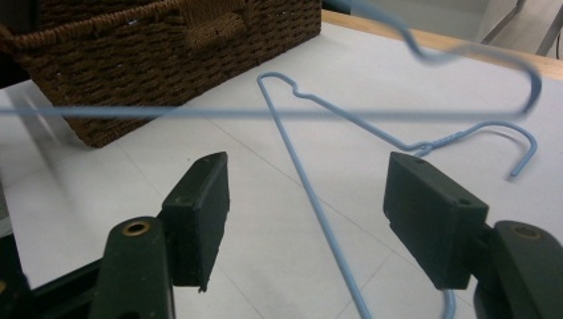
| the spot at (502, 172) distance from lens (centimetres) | 24 |
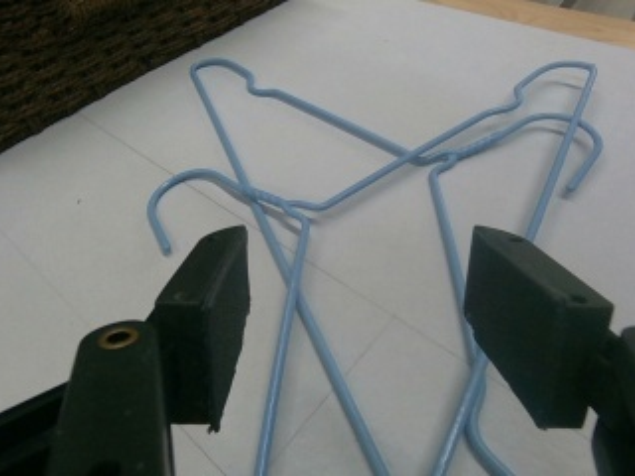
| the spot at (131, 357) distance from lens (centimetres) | 6 |
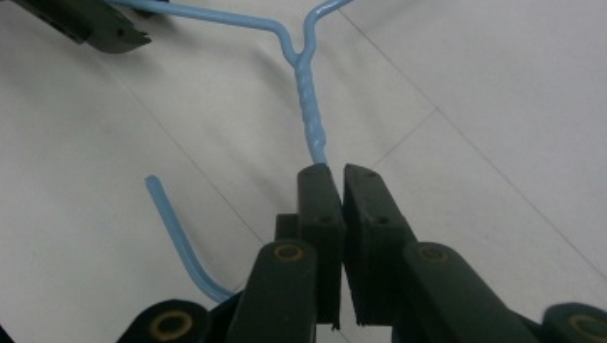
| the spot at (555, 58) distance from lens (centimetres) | 15 |
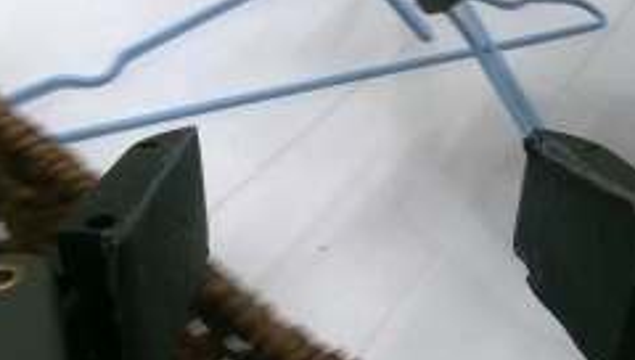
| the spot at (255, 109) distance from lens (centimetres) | 31 |
